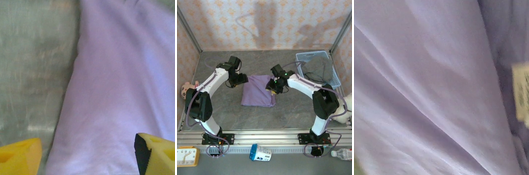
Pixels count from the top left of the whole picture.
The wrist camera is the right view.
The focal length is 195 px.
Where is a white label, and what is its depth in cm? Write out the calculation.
Location: (526, 95)
Edges: (525, 62), (528, 128)
Apparent span = √((528 - 525)² + (128 - 62)²) = 66 px
True span ≈ 4.7 cm
Depth = focal length × true span / apparent span = 195 × 4.7 / 66 = 13.9 cm
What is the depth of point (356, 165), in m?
0.296
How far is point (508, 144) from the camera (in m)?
0.133
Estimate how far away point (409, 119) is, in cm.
17.6
